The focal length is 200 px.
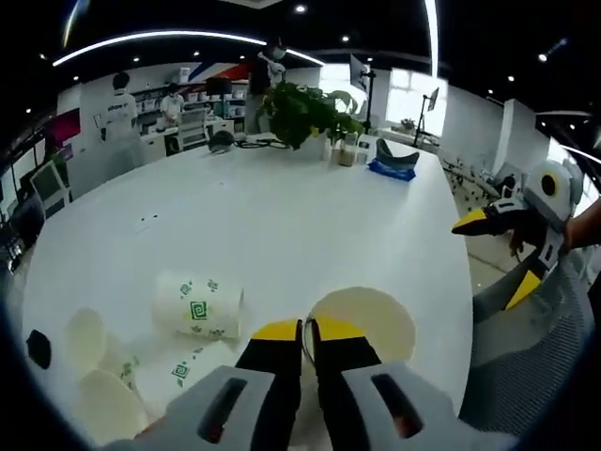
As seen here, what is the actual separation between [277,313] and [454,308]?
0.248 meters

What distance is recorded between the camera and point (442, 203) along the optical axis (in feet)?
1.671

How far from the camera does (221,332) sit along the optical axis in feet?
0.481

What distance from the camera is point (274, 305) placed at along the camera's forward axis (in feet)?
0.722

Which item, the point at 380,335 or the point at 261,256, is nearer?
the point at 380,335

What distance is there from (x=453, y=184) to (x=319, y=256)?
14.387 feet

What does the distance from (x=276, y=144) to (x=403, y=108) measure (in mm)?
4824

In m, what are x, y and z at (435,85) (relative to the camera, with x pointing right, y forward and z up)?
(3.304, 3.276, 3.561)

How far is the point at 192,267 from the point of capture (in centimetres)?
25.5

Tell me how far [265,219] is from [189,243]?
0.150 m

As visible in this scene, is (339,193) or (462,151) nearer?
(339,193)

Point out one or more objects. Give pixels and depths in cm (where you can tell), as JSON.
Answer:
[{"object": "grey mesh chair", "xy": [536, 349]}, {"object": "upright white paper cup", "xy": [364, 321], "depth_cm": 11.9}, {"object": "potted plant", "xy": [304, 113], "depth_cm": 55.4}]

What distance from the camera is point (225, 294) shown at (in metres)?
0.161

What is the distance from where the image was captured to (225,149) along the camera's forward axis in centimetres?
79.9

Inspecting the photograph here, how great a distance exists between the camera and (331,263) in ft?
0.938

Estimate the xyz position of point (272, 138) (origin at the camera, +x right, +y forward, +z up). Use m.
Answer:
(-0.183, 1.037, 0.488)

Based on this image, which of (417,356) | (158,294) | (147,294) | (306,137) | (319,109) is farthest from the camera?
(306,137)

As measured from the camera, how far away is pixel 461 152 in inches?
139.22
